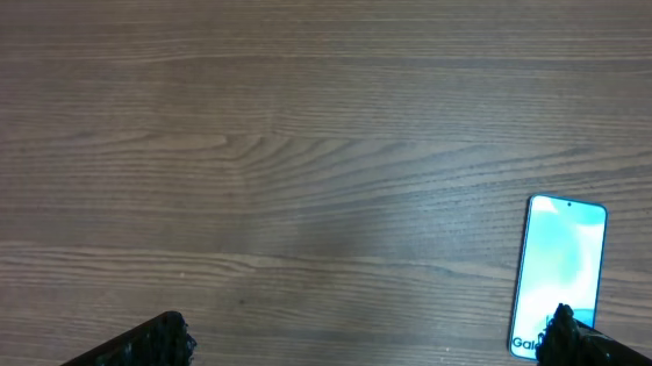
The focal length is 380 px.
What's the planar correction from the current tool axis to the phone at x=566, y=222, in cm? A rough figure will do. Move 19 cm right and 11 cm down.
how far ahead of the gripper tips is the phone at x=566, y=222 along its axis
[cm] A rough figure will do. Close to 25 cm.
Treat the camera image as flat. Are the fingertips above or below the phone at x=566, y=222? In the camera image, the fingertips are below the phone at x=566, y=222.
